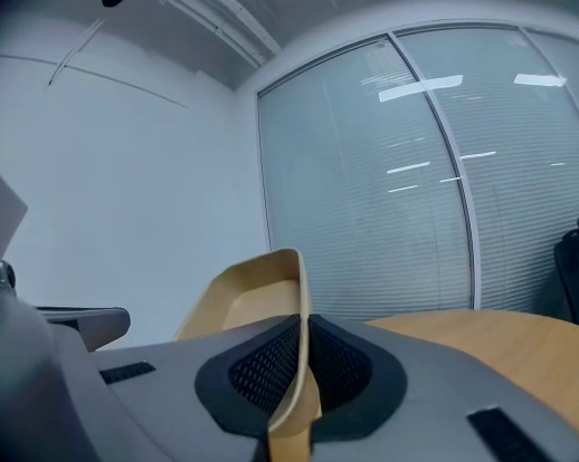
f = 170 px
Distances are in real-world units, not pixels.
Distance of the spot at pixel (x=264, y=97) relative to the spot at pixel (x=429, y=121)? Approximately 107.2 cm.
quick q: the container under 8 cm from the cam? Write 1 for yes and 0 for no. 0
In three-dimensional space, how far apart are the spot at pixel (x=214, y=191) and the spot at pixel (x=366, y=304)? Approximately 104.1 cm.
